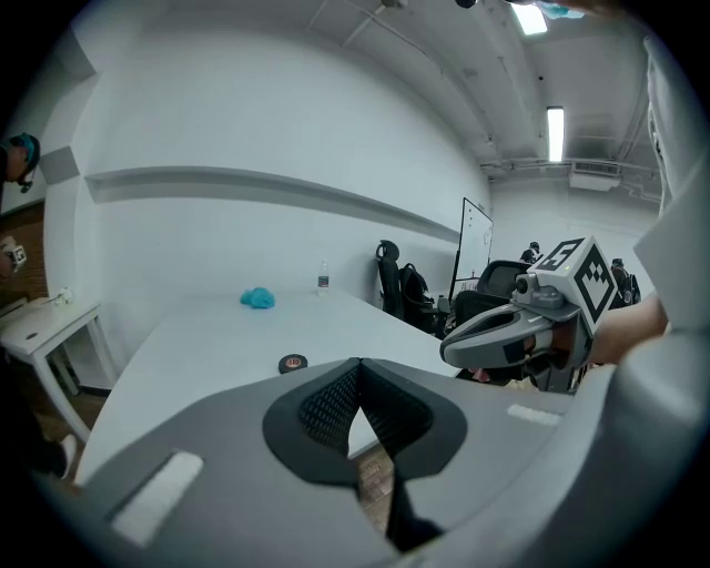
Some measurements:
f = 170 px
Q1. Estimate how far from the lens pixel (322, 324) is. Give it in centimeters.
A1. approximately 65.3 centimeters

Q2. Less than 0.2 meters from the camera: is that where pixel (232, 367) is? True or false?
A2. false

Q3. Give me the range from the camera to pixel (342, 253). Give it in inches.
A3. approximately 53.1 inches

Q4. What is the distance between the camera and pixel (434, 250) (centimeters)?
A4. approximately 209.3 centimeters

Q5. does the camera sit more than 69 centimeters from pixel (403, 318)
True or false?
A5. true

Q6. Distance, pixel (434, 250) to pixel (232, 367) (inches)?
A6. approximately 90.6 inches

